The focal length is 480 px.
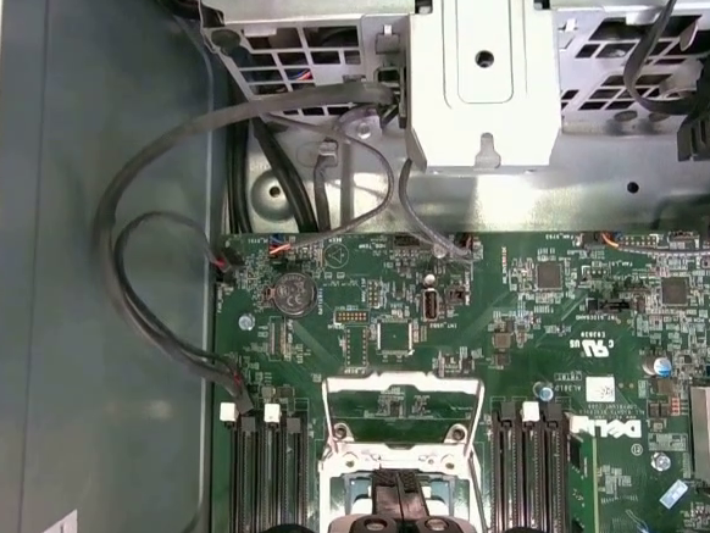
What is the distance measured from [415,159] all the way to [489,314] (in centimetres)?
9.5

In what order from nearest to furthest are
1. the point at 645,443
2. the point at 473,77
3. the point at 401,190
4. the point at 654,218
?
the point at 473,77
the point at 401,190
the point at 645,443
the point at 654,218

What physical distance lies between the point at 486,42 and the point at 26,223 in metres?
0.144

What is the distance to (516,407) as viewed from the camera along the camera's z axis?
0.731ft

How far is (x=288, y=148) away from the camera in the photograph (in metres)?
0.263

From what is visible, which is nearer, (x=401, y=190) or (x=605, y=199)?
(x=401, y=190)

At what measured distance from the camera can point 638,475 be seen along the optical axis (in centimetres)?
21.8

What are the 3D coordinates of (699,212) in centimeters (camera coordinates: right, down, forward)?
(17.4, -2.7, 24.1)

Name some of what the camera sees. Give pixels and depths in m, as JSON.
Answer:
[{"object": "cpu cover", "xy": [401, 381], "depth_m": 0.177}, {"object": "metal drive cage", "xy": [484, 73], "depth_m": 0.156}]

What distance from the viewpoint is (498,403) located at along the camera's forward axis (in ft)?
0.738

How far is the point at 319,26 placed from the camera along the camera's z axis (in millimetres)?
171

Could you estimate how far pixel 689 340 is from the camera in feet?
0.729

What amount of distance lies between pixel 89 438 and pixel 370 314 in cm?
12.9

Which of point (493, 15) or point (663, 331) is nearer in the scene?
point (493, 15)

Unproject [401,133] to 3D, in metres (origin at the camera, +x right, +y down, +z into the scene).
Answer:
(0.025, -0.070, 0.254)

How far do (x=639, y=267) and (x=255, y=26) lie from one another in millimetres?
199

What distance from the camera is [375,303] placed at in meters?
0.234

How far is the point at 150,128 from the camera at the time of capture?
0.182m
